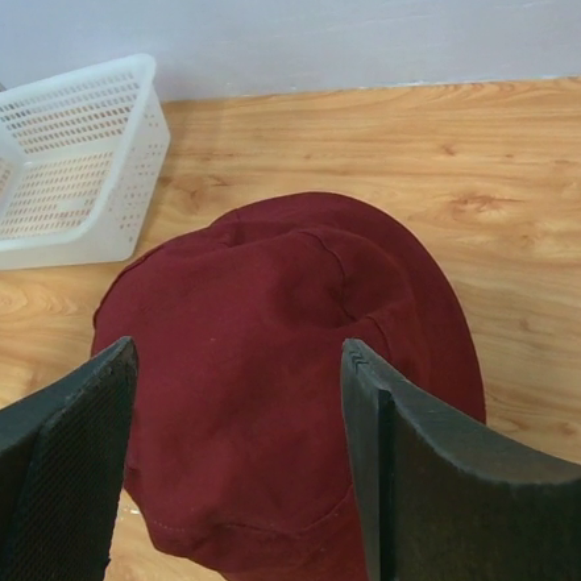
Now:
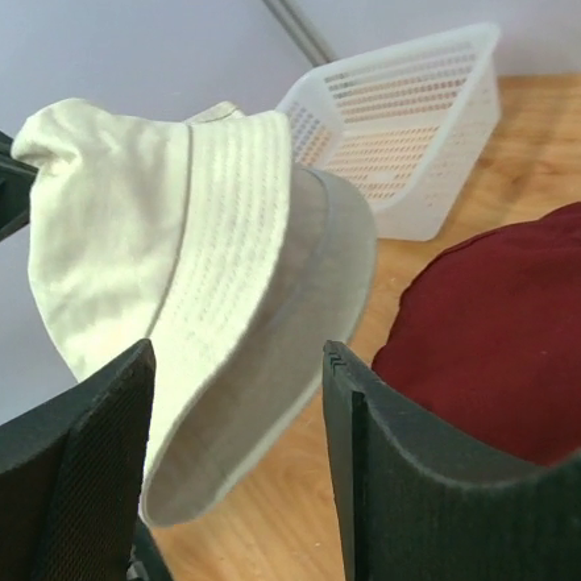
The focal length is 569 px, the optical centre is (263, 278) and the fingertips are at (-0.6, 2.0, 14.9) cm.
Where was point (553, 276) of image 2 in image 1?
[211, 275]
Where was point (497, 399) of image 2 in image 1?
[184, 386]
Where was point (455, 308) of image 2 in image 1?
[140, 318]
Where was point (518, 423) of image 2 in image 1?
[203, 401]
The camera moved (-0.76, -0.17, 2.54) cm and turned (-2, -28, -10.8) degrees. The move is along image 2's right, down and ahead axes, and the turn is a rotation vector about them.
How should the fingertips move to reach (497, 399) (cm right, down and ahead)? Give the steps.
Same point in image 1: (184, 386)
Lens distortion: small
With the camera's turn undone = (184, 386) rotated by (2, 28, 10.8) degrees = (450, 380)
Parallax in x = 450 - 497 = -47 px
Pixels from centre = 450 - 263 = 187 px
Depth = (focal length × move right - pixels from centre × move ahead) / parallax = (569 × (-0.76) - 187 × 2.54) / (-47) = (-432.44 - 474.98) / (-47) = -907.42 / (-47) = 19.3 cm
Right of the camera = (x - centre x) × depth / focal length = (497 - 263) × 19.3 / 569 = 7.9 cm
Down from the camera = (y - centre y) × depth / focal length = (399 - 278) × 19.3 / 569 = 4.1 cm
Offset = (right, down, depth) - fingertips = (7.9, 4.1, 19.3) - (-0.6, 2.0, 14.9) = (8.5, 2.1, 4.4) cm
Is that point where the fingertips would close? no
